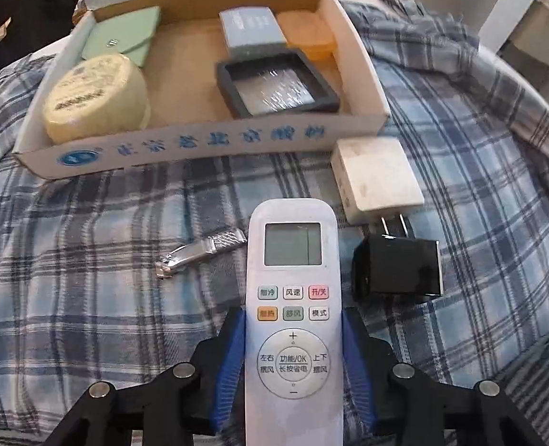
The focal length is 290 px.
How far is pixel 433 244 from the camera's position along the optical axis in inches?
5.32

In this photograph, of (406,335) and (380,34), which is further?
(380,34)

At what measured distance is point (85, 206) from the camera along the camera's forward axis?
0.16 metres

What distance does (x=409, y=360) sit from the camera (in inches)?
5.45

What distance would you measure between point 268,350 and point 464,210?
0.17 meters

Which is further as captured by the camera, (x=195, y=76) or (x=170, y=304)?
(x=195, y=76)

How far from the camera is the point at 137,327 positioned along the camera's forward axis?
13.7cm

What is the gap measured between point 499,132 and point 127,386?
0.36 metres

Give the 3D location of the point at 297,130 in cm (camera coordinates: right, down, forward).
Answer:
(1.2, -5.2, 16.0)

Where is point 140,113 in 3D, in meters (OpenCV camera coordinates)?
(-0.088, -0.072, 0.169)

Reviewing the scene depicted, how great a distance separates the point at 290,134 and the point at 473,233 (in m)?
0.14

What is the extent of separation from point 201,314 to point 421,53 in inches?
11.33

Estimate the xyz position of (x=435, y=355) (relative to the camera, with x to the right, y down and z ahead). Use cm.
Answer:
(9.4, 7.7, 14.0)

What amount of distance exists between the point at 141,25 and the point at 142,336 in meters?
0.25

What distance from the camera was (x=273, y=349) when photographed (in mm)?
106

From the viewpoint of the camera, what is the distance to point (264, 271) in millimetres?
120

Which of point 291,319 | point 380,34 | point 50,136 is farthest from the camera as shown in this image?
point 380,34

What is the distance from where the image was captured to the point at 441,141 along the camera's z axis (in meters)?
0.20

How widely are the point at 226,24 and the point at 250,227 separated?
0.19 metres

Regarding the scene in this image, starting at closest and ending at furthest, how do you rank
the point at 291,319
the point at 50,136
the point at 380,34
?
the point at 291,319 < the point at 50,136 < the point at 380,34

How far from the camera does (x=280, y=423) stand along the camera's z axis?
0.09 metres

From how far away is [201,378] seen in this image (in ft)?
0.24

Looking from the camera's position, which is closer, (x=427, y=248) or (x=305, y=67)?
(x=427, y=248)
